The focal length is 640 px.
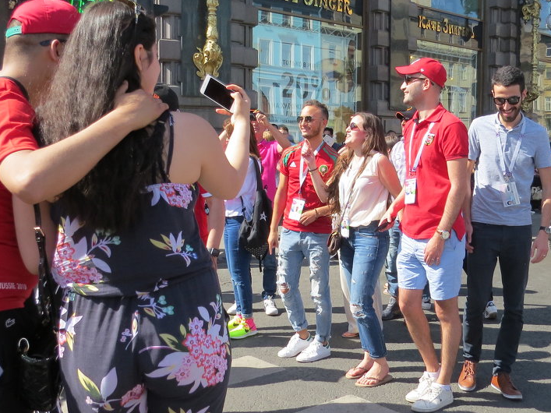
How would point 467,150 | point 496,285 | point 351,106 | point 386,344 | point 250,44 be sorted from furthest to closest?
1. point 351,106
2. point 250,44
3. point 496,285
4. point 386,344
5. point 467,150

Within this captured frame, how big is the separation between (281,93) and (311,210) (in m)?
9.11

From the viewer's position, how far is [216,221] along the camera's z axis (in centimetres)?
436

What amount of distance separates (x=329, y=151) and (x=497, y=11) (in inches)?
583

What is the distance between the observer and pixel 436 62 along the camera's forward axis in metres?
4.08

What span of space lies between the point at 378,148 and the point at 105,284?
326 centimetres

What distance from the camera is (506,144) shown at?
4.17 m

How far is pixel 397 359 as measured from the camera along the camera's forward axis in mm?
4909

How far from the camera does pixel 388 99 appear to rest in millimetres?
14916

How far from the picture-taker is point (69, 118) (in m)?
1.69

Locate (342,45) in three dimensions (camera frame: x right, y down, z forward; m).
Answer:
(1.57, -3.77, 14.78)

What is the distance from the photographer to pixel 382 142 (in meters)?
4.75

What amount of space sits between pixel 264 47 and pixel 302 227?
9.09 m

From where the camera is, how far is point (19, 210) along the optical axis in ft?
6.21

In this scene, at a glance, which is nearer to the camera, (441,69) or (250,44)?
(441,69)

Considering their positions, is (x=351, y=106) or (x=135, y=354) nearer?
(x=135, y=354)

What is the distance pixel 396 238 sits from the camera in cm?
647

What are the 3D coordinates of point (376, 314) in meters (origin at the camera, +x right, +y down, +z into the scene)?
(0.69, 0.74, 4.39)

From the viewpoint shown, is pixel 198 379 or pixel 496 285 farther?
pixel 496 285

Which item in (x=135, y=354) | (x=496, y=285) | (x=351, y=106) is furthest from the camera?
(x=351, y=106)

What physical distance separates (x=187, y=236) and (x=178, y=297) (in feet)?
0.55

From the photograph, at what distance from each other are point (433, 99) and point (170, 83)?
8.16m

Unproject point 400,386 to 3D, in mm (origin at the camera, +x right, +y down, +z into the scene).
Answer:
(851, 1219, 4322)
